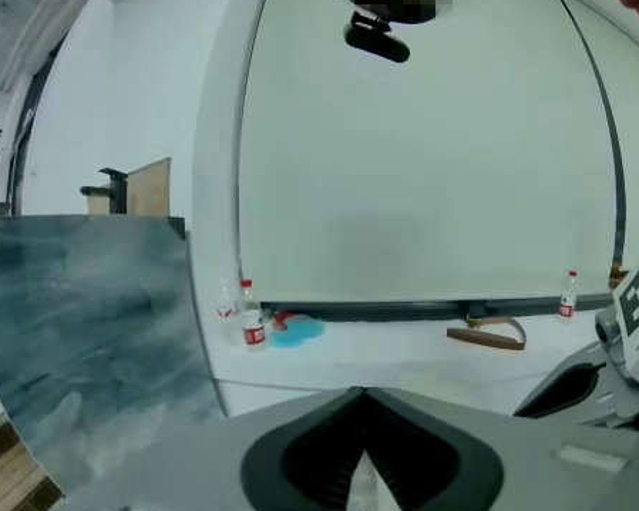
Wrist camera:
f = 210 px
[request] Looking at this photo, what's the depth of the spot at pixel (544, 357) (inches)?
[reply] 16.0 in, roughly.
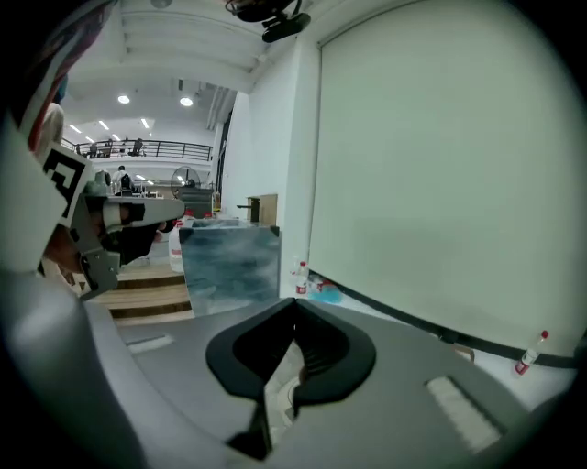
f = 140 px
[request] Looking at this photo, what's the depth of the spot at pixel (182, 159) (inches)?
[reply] 183.9 in, roughly.
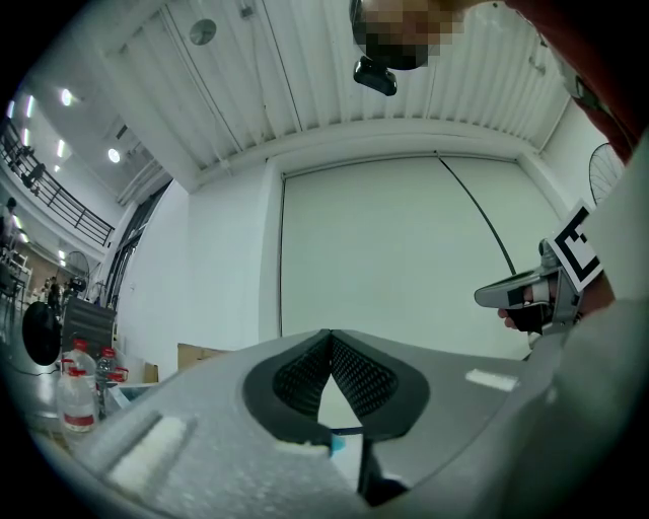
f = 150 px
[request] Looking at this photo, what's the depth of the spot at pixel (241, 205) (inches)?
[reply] 43.9 in, roughly.
